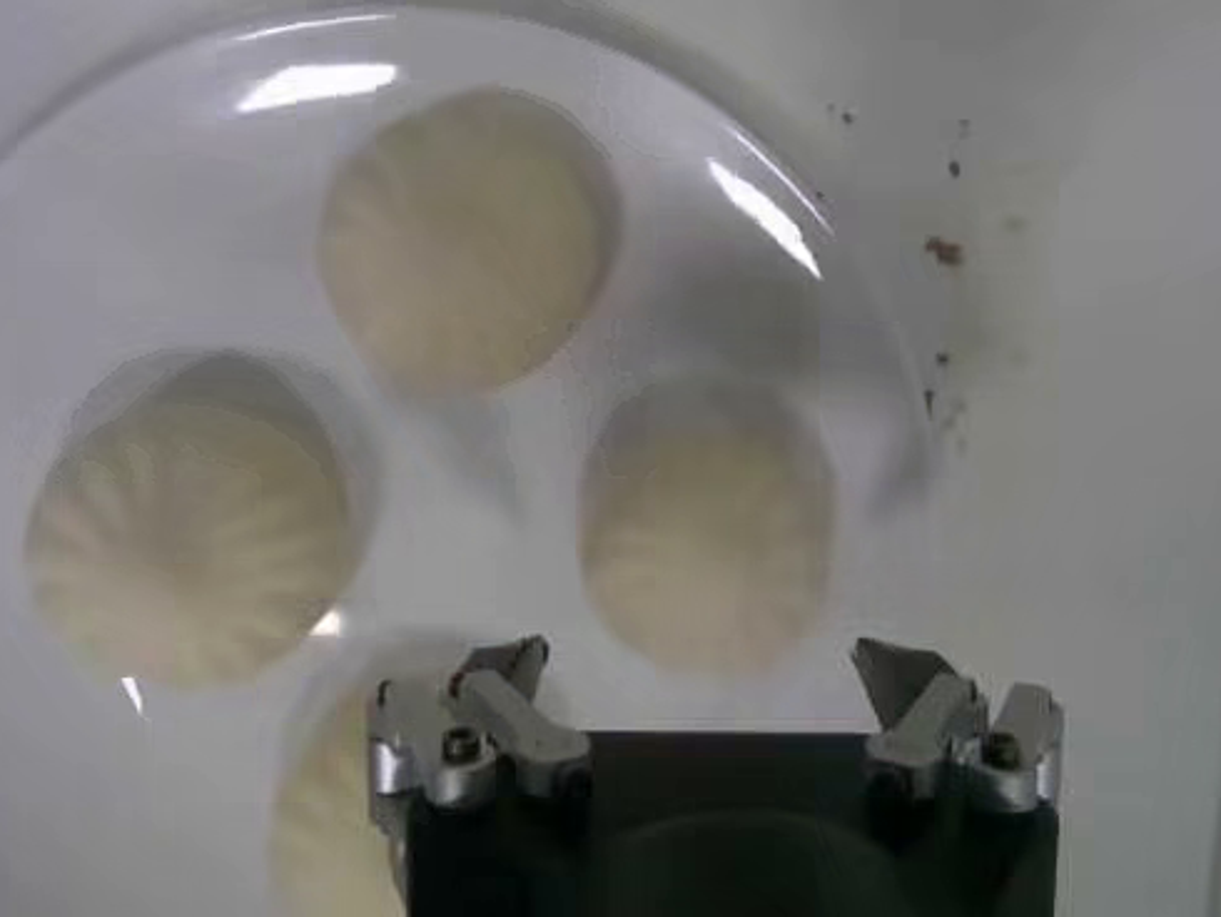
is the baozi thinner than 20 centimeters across Yes.
